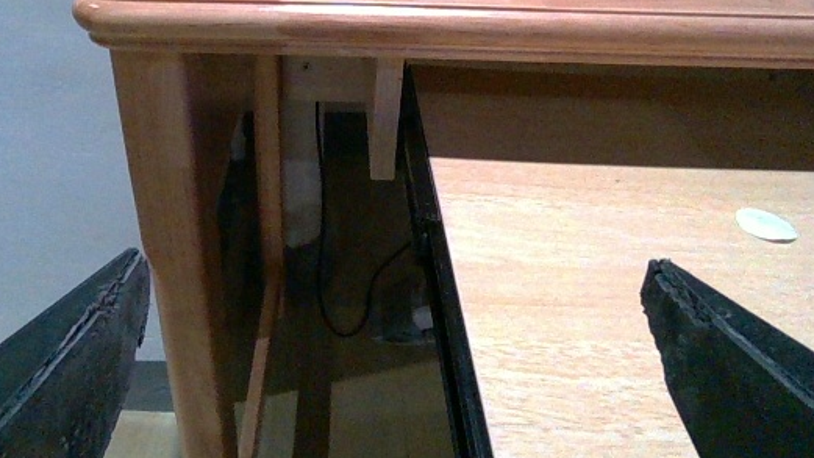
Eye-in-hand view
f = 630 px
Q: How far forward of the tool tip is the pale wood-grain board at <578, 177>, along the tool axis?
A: Close to 19cm.
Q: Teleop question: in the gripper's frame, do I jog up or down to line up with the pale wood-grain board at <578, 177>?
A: Shift down.
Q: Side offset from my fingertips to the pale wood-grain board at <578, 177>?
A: Approximately 11cm right.
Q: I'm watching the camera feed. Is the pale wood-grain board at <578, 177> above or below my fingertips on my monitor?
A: The pale wood-grain board at <578, 177> appears above the fingertips in the 2D image.
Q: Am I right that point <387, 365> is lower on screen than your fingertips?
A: Yes.
